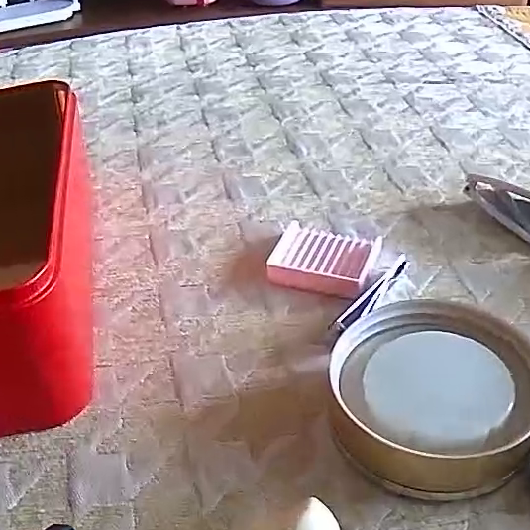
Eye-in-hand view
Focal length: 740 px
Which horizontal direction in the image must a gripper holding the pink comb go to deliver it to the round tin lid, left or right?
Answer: right
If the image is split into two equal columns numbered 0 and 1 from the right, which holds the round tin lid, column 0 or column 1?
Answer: column 0
